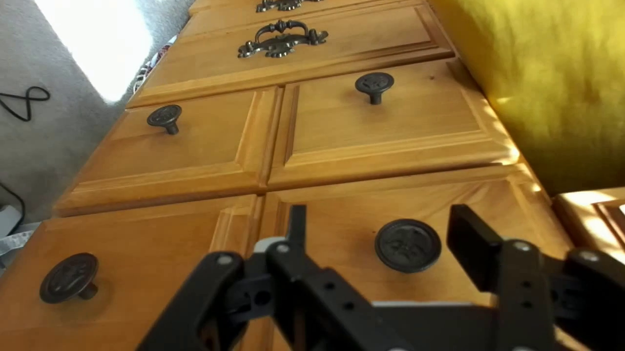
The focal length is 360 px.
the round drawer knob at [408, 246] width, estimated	3.2 cm.
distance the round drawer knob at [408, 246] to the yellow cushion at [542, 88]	18.2 cm.
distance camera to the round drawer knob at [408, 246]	18.0 cm.
